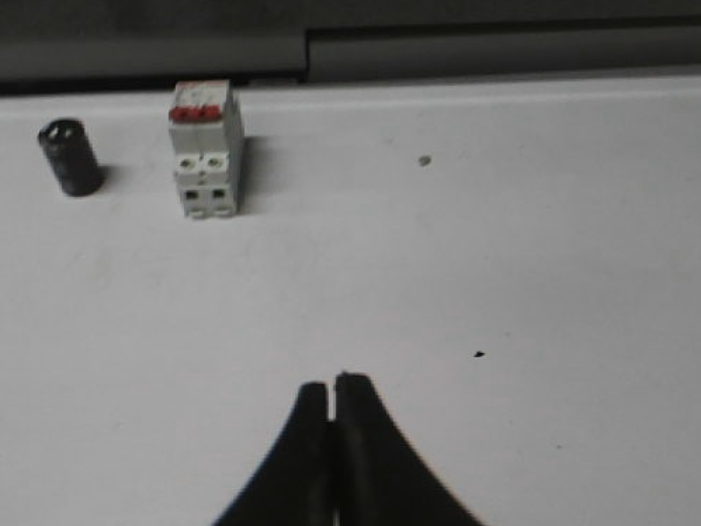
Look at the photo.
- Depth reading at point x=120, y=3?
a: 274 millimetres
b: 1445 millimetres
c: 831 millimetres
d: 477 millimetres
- d
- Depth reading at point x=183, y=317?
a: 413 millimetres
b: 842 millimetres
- a
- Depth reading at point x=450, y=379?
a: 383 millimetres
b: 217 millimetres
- a
